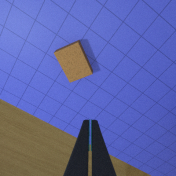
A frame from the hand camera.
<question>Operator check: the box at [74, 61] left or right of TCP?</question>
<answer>left</answer>
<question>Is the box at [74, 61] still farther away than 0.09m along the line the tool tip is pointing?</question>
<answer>yes</answer>
